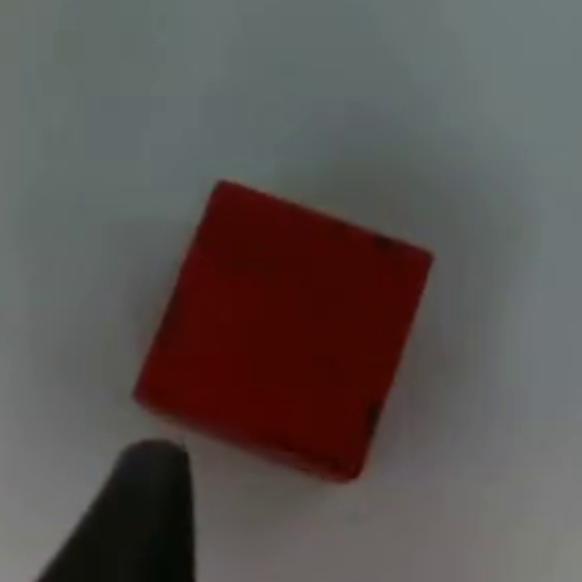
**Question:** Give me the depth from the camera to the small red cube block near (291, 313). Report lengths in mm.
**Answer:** 255 millimeters

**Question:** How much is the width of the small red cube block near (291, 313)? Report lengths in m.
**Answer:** 0.048 meters

